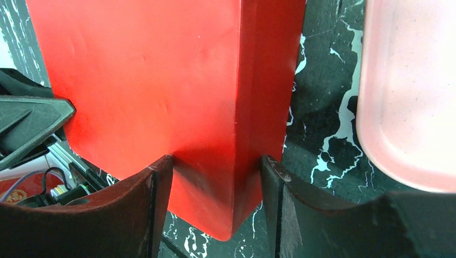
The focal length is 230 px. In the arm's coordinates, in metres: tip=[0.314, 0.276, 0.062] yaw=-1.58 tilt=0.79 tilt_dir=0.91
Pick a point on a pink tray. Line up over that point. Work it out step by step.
Pink tray: pixel (406, 116)
Going straight down, the gripper lands at: (216, 158)
Gap right in the image ≈ 0.090 m
Gap up in the image ≈ 0.036 m
Image right, in the arm's axes = (cos(yaw), sin(yaw)) = (cos(-1.58), sin(-1.58)) = (-0.009, -1.000)
Image up, in the arm's axes = (-sin(yaw), cos(yaw)) = (1.000, -0.009)
Move = gap right × image right + gap up × image up = 0.090 × (-0.009, -1.000) + 0.036 × (1.000, -0.009) = (0.035, -0.090) m
Target = tip + move = (0.314, 0.276) + (0.035, -0.090) = (0.349, 0.186) m
Length of the move = √(0.035² + (-0.090)²) = 0.097 m
Lined up already (within 0.02 m)? 0.097 ≥ 0.02, so no
